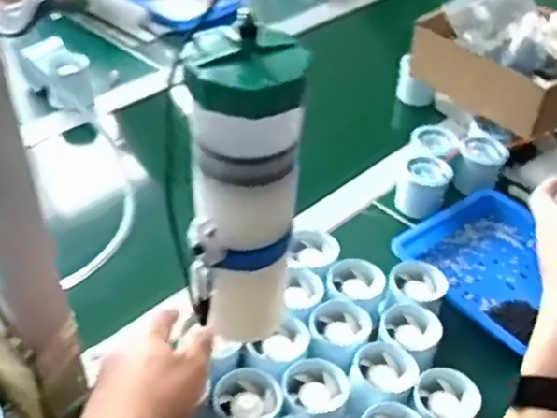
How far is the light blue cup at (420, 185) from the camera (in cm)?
75.3
